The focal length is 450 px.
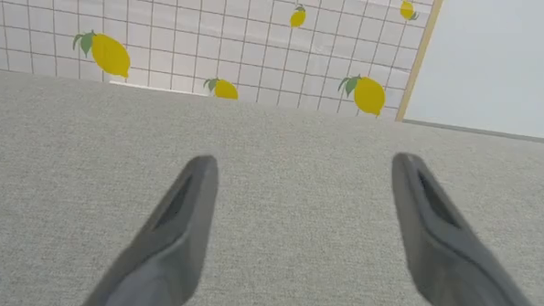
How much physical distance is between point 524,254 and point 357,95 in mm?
739

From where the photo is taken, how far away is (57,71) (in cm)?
98.3

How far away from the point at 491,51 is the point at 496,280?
1.24m

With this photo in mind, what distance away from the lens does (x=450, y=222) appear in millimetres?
91

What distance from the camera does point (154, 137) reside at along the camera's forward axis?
1.307ft

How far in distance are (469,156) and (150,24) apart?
2.365 ft

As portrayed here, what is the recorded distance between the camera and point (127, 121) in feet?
1.37

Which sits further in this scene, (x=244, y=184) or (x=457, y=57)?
(x=457, y=57)

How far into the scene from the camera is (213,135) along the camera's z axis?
419 millimetres

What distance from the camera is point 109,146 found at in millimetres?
375

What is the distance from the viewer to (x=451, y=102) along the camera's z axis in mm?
1223

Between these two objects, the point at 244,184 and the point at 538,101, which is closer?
the point at 244,184

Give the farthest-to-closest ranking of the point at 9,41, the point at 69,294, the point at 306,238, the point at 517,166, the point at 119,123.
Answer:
the point at 9,41 → the point at 517,166 → the point at 119,123 → the point at 306,238 → the point at 69,294

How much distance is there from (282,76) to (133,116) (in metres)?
0.62

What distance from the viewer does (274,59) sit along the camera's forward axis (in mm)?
996

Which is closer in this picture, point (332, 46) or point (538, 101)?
point (332, 46)

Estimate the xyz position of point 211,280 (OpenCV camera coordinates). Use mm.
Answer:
(-36, 76, 271)

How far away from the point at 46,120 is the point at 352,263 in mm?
293

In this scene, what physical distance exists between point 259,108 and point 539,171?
0.32m

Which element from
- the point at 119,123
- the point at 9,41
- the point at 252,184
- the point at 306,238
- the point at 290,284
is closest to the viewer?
the point at 290,284

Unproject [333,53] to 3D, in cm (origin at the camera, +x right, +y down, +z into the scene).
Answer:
(13.6, -22.6, 99.2)

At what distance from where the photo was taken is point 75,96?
1.492 ft

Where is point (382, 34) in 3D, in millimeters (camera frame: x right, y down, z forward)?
(244, -265, 975)
